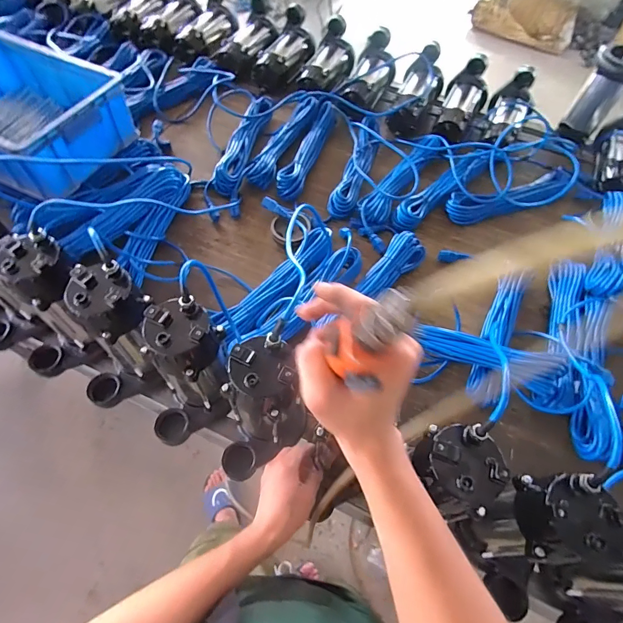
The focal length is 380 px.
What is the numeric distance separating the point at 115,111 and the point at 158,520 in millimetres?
1346

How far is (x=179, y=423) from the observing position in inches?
24.71

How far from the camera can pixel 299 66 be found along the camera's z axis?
1201 mm

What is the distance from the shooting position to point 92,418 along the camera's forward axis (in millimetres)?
1462

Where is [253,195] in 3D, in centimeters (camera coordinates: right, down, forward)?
(-15.0, -30.1, 98.0)

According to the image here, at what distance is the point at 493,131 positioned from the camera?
1027mm

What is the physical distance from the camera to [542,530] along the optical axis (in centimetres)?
42.4

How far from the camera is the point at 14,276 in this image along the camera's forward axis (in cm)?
52.9

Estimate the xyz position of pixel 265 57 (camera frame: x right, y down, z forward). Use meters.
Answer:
(-0.142, -0.786, 1.171)

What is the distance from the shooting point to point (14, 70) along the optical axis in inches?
39.55

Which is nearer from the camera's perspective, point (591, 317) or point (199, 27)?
point (591, 317)

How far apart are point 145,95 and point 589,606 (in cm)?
147.1

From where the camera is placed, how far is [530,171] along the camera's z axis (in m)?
1.014

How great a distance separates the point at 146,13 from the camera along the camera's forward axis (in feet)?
4.258

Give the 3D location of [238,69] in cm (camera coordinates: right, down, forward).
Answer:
(-23.0, -75.7, 118.6)

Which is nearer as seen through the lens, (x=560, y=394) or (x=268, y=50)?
(x=560, y=394)

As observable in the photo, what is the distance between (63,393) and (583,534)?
5.299ft

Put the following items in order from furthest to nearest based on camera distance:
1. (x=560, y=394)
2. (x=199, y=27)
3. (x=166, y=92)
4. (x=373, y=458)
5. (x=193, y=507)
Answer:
(x=193, y=507) → (x=199, y=27) → (x=166, y=92) → (x=560, y=394) → (x=373, y=458)

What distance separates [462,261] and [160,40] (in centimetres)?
120.6

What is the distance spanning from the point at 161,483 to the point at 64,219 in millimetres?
1060

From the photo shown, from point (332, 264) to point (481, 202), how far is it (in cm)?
43.1

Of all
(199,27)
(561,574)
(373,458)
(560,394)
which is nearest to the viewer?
(373,458)

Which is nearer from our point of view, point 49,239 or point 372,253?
point 49,239
